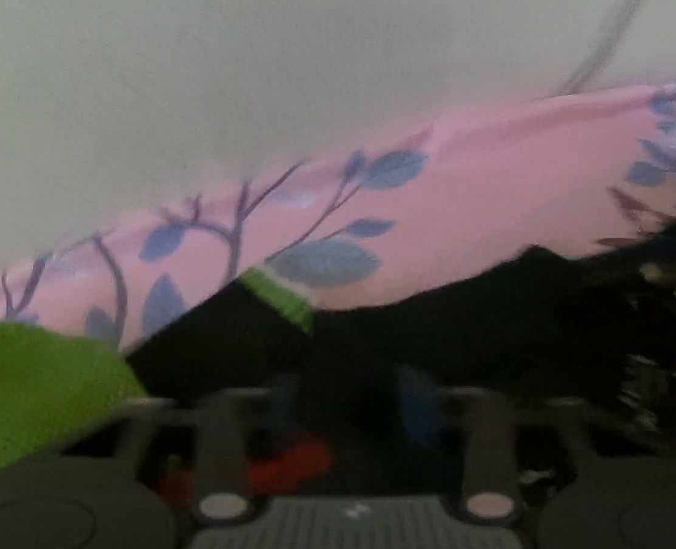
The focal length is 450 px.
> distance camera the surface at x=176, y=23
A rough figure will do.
Estimated at 18 cm.
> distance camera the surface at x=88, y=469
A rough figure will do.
Estimated at 6 cm.
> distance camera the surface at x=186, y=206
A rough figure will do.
Estimated at 23 cm.
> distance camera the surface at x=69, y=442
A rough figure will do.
Estimated at 7 cm.
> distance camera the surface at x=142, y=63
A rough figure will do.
Estimated at 19 cm.
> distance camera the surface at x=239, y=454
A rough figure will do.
Estimated at 7 cm.
